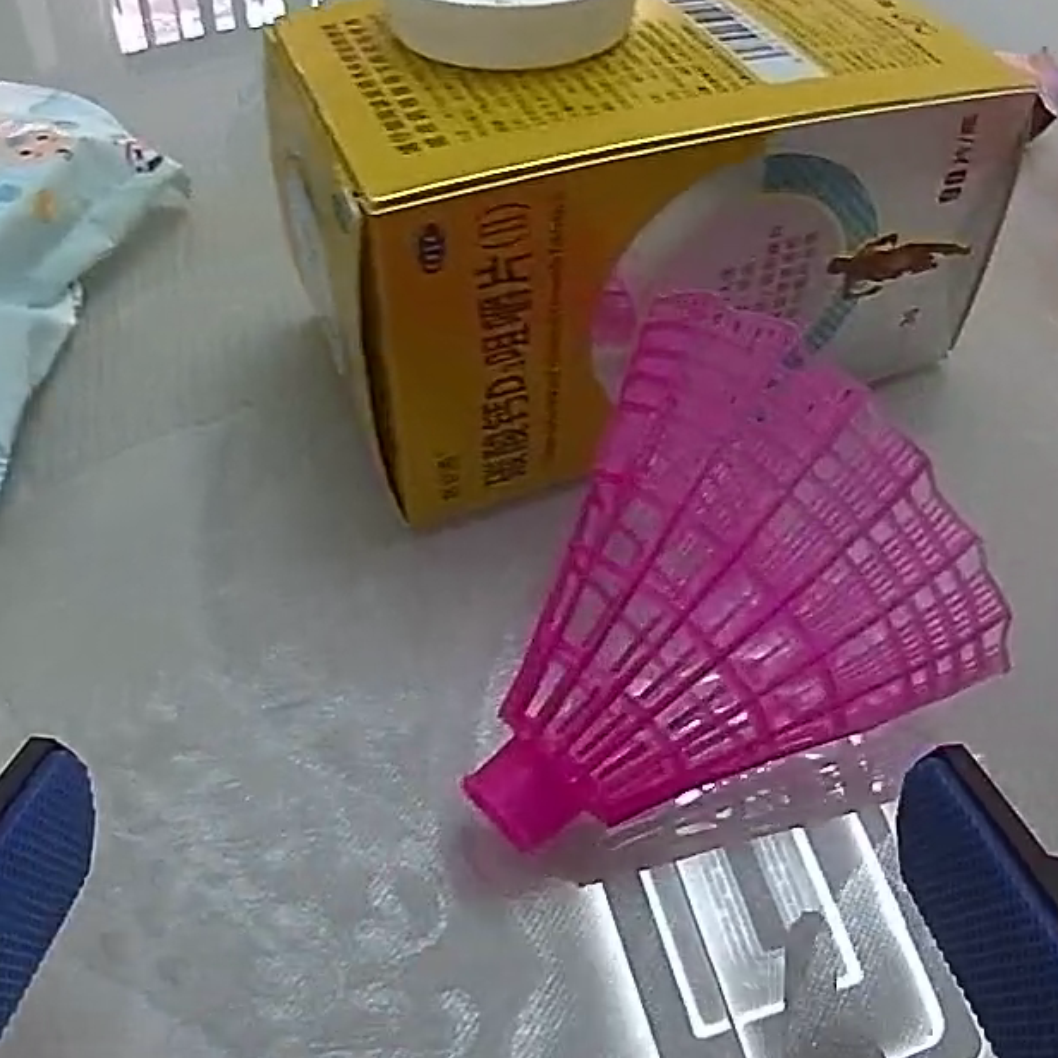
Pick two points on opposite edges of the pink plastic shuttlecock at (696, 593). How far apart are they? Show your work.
Real size ≈ 5.3 cm
Edges: (620, 389), (762, 767)
Size in the image = sqrt((762 - 620)^2 + (767 - 389)^2) = 404 px
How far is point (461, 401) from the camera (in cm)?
15.8
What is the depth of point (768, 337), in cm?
12.9
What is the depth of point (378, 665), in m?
0.163
